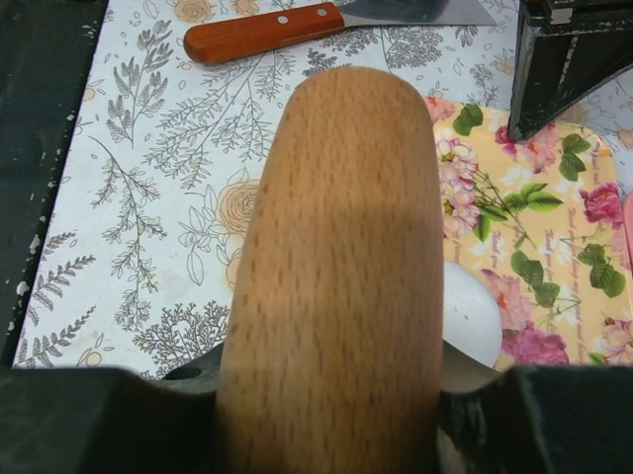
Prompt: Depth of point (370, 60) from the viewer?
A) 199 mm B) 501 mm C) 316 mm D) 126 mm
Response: C

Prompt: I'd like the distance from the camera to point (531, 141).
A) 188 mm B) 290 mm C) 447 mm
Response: B

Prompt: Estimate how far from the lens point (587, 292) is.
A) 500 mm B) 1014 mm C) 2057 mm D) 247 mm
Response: D

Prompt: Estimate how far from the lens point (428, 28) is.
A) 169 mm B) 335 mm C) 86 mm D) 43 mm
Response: B

